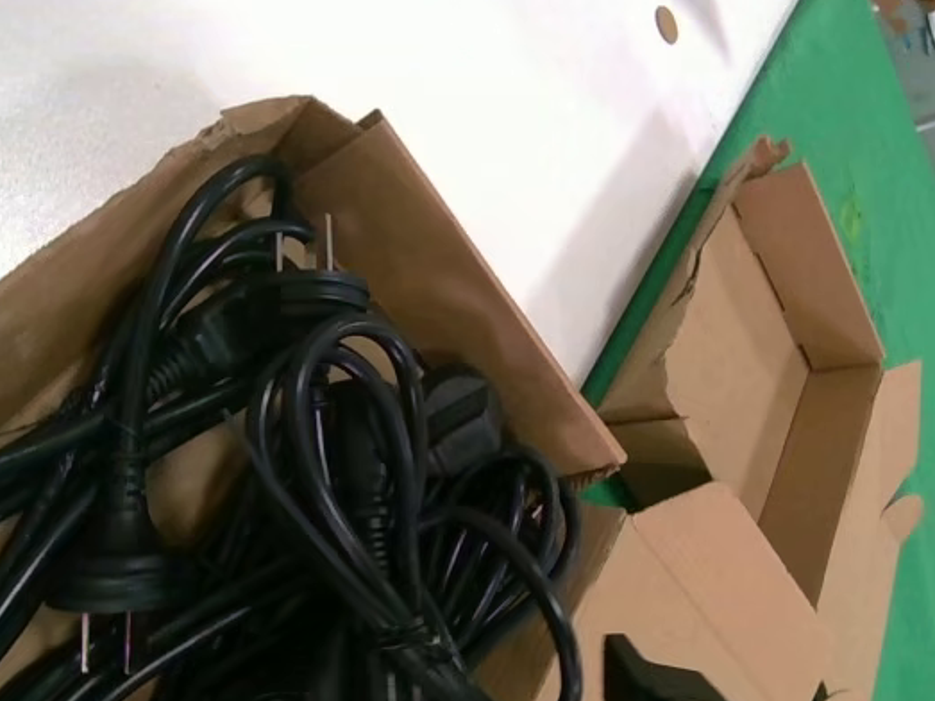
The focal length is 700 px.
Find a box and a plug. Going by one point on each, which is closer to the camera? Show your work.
Box: pixel (8, 369), depth ≈ 18.2 cm
Plug: pixel (462, 401), depth ≈ 25.8 cm
Comparison: 18.2 < 25.8
Answer: box
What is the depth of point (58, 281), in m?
0.179
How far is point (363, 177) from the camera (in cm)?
24.1
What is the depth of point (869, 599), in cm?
56.9
